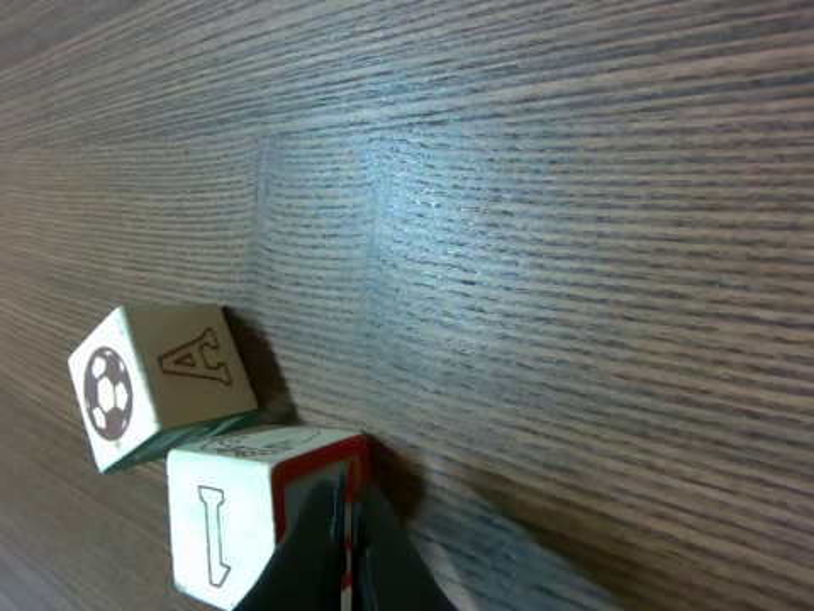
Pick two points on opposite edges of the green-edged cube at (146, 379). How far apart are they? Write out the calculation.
Real size ≈ 4.0 cm
Edge pixels: (79, 404), (235, 347)
Apparent size = sqrt((235 - 79)^2 + (404 - 347)^2) = 166 px
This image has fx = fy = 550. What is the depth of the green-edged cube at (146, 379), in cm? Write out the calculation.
Depth = focal length * real size / apparent size = 550 * 4.0 / 166 = 13.3 cm
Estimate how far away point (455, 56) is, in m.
0.11
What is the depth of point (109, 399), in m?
0.13
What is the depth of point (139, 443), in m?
0.12
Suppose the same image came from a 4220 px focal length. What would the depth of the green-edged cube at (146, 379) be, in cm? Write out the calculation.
Depth = focal length * real size / apparent size = 4220 * 4.0 / 166 = 101.7 cm
